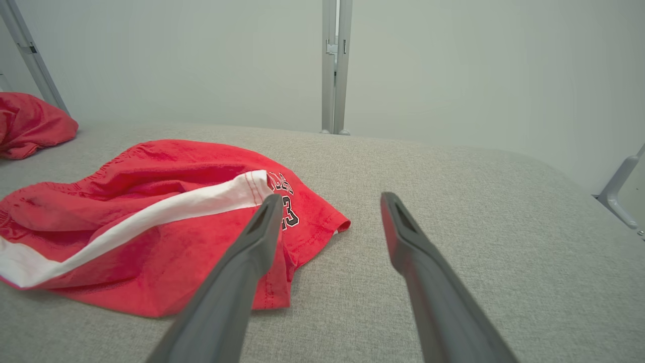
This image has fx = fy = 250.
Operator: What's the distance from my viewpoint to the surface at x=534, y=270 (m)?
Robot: 0.216
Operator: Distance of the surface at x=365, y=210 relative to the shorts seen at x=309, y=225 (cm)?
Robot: 6.8
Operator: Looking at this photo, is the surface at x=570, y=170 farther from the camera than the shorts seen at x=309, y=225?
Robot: yes
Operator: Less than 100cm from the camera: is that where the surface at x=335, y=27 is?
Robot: yes
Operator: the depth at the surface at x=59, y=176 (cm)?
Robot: 31.5
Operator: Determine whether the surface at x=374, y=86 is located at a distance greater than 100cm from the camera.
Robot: no
